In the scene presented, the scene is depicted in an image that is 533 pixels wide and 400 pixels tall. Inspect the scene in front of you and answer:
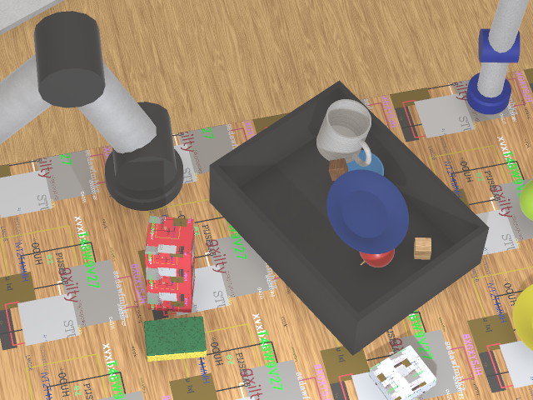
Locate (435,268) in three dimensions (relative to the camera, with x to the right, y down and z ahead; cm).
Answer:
(28.8, 11.7, 315.3)

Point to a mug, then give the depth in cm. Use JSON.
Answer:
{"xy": [345, 132], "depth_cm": 332.5}

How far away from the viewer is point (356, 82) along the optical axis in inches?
169.88

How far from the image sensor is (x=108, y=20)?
4393mm

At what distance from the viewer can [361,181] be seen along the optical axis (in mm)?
3228

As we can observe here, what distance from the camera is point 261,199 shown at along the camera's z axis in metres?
3.348

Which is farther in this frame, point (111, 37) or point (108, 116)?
point (111, 37)

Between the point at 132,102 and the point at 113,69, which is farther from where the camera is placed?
the point at 113,69

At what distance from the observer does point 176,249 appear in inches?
120.51

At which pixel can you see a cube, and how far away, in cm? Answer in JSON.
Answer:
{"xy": [422, 248], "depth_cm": 326.8}

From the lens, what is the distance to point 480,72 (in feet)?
11.206

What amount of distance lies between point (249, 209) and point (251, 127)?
0.912 feet

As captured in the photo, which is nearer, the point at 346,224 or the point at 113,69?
the point at 346,224

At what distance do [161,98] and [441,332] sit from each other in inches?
50.37

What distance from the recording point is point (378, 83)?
4.314 metres

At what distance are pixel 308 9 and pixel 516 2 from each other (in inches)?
52.47

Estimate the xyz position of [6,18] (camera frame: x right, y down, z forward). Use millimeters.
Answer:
(-615, -428, 4365)

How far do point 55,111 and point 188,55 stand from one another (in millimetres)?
345

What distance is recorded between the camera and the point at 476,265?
3286 millimetres
